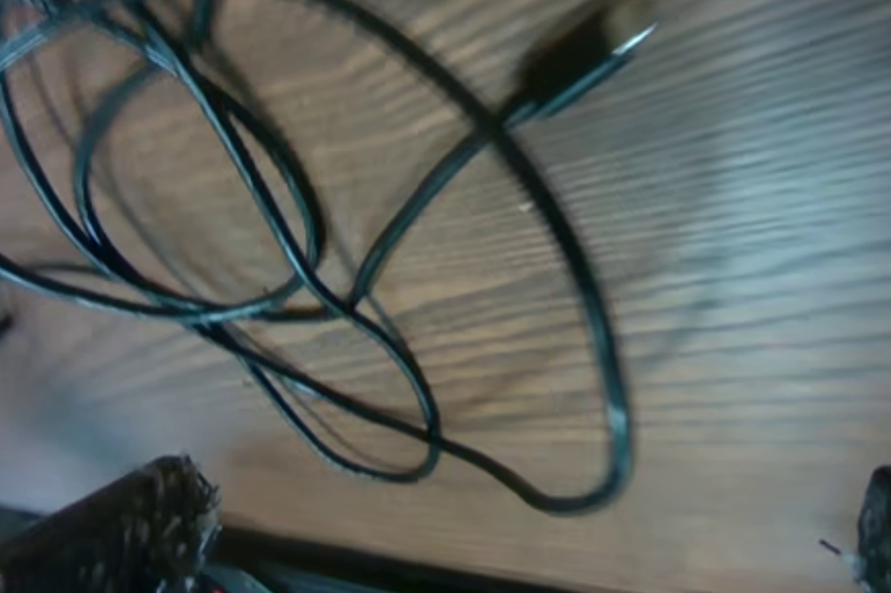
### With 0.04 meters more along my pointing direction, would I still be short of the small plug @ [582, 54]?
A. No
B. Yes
B

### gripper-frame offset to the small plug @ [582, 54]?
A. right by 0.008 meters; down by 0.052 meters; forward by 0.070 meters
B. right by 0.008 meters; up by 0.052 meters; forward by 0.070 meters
B

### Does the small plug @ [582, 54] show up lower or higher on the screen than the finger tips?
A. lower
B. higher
B

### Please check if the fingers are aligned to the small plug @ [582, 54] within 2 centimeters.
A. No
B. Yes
A

